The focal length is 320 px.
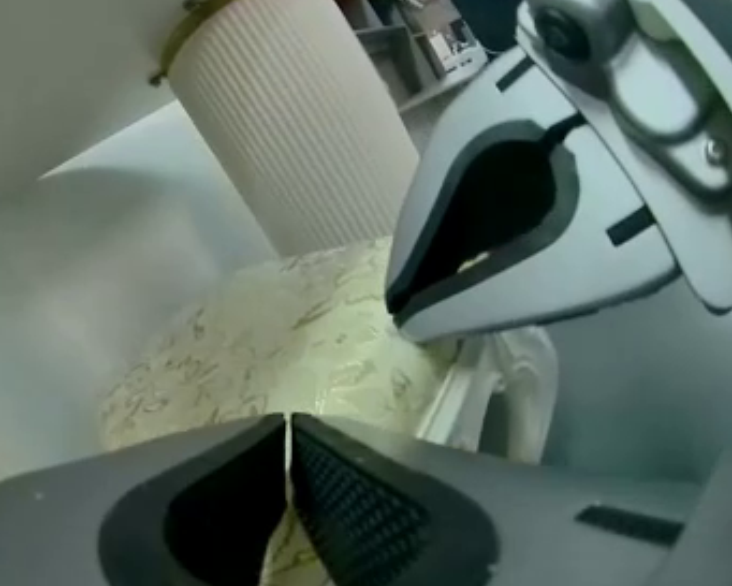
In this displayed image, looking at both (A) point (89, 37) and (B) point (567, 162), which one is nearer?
(B) point (567, 162)

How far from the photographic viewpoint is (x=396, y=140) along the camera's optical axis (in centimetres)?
43.5

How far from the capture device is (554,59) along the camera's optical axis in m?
0.09

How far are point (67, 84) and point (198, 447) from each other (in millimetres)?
448

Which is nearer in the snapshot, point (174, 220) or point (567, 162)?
point (567, 162)

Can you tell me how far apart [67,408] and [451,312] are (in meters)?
0.66

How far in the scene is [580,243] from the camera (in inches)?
3.63

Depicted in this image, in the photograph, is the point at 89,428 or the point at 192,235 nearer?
the point at 89,428

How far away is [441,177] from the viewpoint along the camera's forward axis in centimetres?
13.2

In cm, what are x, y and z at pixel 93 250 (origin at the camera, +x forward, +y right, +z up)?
(46.7, -50.7, 7.3)

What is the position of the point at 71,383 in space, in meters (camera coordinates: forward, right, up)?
(0.425, -0.513, -0.181)

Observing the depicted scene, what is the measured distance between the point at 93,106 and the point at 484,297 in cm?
55.5

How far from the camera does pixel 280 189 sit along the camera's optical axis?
412 millimetres

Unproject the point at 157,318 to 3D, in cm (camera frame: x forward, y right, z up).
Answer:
(56.6, -41.5, -6.1)

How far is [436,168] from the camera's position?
0.13m

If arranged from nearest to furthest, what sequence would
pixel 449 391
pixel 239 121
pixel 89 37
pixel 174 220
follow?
pixel 449 391 < pixel 89 37 < pixel 239 121 < pixel 174 220

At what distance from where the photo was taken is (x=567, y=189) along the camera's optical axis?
9.6 centimetres

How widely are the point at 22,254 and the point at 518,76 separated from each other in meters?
0.70

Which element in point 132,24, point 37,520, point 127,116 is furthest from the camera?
point 127,116

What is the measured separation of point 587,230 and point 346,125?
1.188 feet

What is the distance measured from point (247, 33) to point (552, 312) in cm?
41.5

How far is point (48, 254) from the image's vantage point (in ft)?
1.31

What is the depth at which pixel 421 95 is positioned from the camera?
59.36 inches
